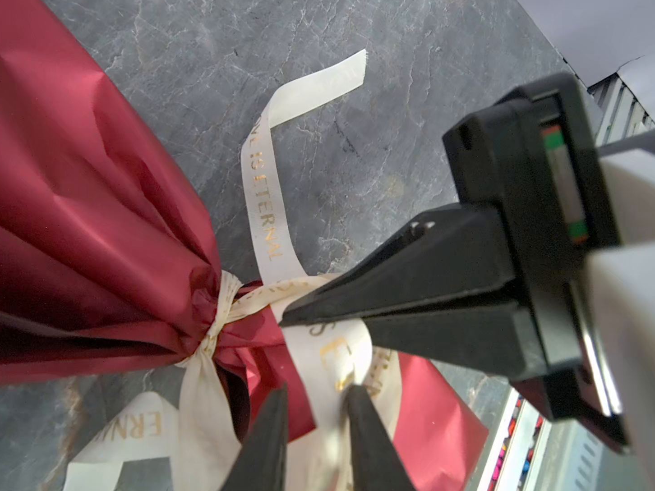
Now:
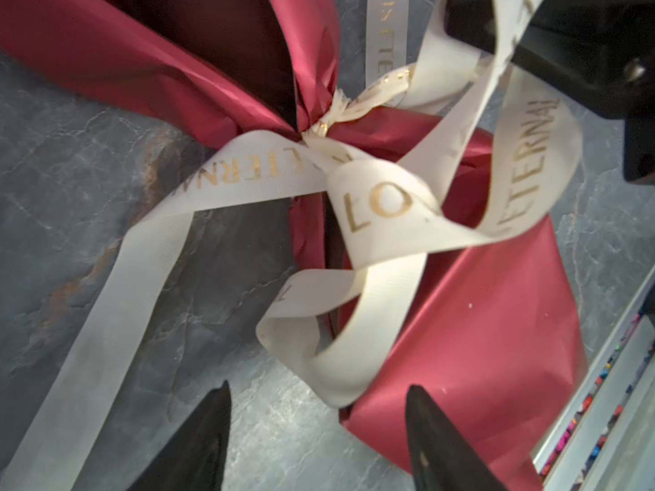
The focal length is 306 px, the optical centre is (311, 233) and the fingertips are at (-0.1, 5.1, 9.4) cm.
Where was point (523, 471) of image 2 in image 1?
out of view
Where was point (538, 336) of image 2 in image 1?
[429, 445]
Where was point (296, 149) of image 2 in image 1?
[177, 413]
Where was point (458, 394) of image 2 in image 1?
out of view
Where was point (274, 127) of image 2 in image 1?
[170, 361]
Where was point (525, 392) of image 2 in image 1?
out of view
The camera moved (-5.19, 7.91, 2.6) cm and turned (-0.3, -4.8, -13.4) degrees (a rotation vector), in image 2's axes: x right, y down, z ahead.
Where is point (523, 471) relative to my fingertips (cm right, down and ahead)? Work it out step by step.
Same point in image 1: out of view, so can't triangulate
Depth by eye ~ 13.1 cm
Right of the camera ~ 9.1 cm
Down from the camera ~ 9.6 cm
Offset = (right, down, depth) - fingertips = (9.1, 9.6, 13.1) - (-0.1, 5.1, 9.4) = (9.2, 4.5, 3.7) cm
Between the fingers? no
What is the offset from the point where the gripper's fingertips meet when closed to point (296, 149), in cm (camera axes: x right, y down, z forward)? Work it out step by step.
Same point in image 1: (177, 413)
Lens distortion: small, but non-square pixels can throw off triangulation
Depth by eye ~ 11.4 cm
Right of the camera ~ -0.6 cm
Down from the camera ~ -2.9 cm
Offset = (right, down, depth) - fingertips = (-0.6, -2.9, 11.4) - (-0.1, 5.1, 9.4) = (-0.5, -8.0, 2.0) cm
Between the fingers? no
